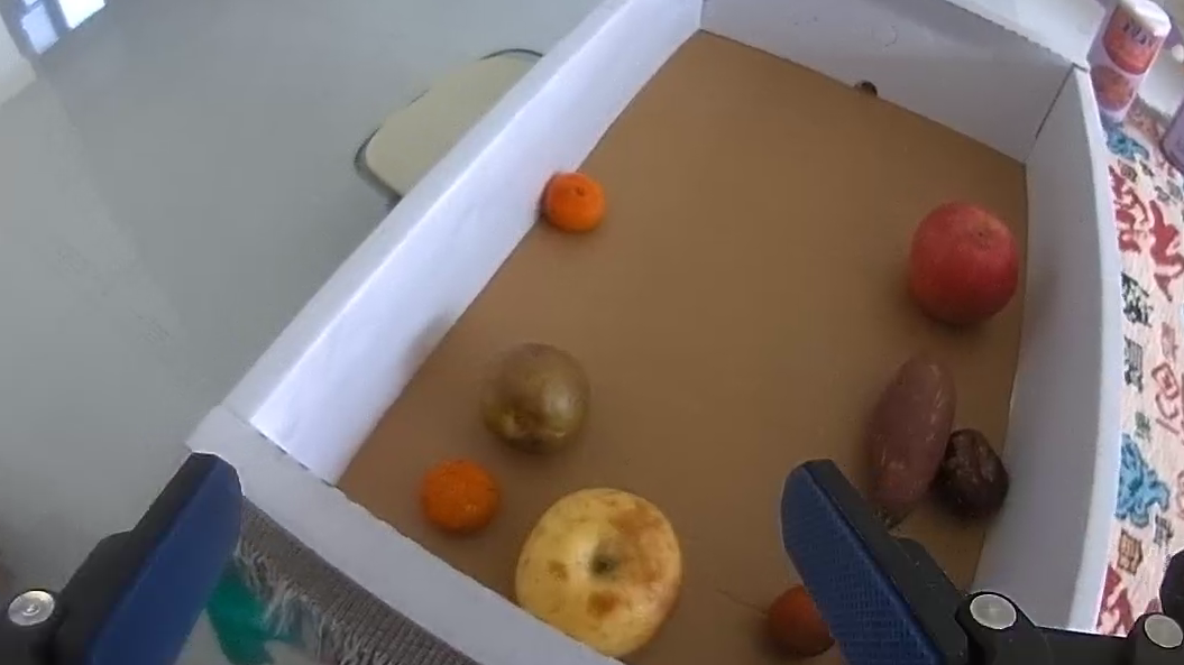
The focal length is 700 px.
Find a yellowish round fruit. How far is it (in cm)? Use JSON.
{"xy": [599, 572], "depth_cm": 22.4}
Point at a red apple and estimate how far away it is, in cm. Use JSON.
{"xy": [966, 258], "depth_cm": 29.9}
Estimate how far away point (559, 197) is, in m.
0.372
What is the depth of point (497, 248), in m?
0.354
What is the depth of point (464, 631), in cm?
16.9
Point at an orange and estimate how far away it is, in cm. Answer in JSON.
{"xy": [461, 496], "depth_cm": 27.4}
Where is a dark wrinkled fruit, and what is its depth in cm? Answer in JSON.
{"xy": [973, 476], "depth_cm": 25.5}
